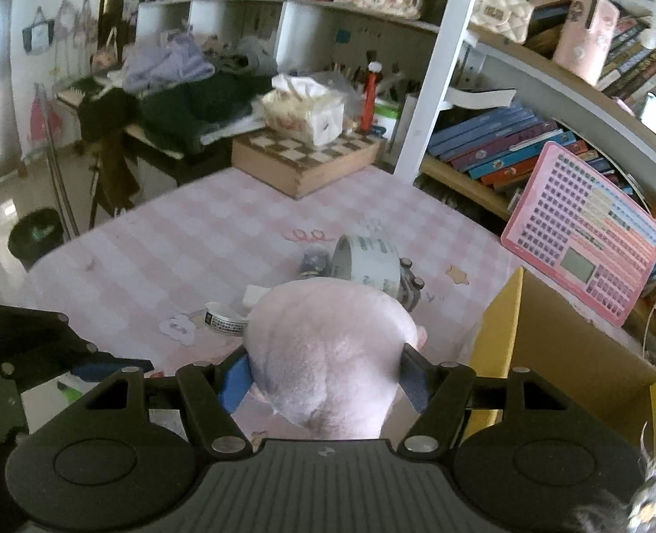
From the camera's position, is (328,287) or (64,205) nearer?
(328,287)

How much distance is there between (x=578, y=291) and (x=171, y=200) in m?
0.68

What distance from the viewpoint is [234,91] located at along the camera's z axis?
533 millimetres

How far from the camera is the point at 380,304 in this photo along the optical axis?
12.2 cm

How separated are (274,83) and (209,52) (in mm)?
264

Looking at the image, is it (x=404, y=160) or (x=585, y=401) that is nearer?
(x=585, y=401)

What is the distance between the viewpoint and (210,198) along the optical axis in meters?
0.43

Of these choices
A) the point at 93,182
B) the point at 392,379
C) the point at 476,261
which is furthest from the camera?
the point at 93,182

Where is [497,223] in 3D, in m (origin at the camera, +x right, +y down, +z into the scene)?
(0.342, -0.088, 0.595)

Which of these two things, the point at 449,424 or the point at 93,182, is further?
the point at 93,182

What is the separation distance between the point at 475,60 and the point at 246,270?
726mm

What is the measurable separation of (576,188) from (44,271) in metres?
0.79

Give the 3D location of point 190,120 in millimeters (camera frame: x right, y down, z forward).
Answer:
(-231, -246, 480)

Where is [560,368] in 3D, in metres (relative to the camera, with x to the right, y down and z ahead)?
(0.245, 0.106, 0.269)

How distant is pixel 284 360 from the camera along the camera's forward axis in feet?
0.35

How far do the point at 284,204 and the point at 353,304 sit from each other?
14.15 inches

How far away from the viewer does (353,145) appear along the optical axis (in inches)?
21.96

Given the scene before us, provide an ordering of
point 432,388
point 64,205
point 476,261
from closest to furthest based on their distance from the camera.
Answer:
1. point 432,388
2. point 476,261
3. point 64,205

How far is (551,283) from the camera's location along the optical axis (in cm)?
47.3

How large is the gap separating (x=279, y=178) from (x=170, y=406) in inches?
16.75

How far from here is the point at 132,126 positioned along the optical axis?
54.4cm

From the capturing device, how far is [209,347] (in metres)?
0.27

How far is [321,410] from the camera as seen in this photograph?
0.10 m
